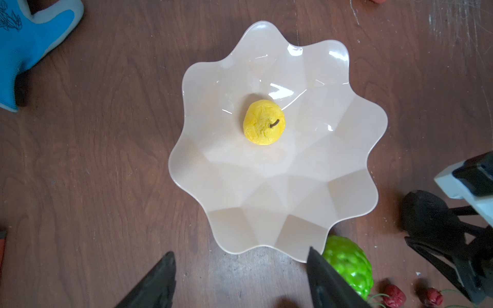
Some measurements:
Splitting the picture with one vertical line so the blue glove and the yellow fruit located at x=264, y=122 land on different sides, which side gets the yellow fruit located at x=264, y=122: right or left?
right

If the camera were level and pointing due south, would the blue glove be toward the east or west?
east

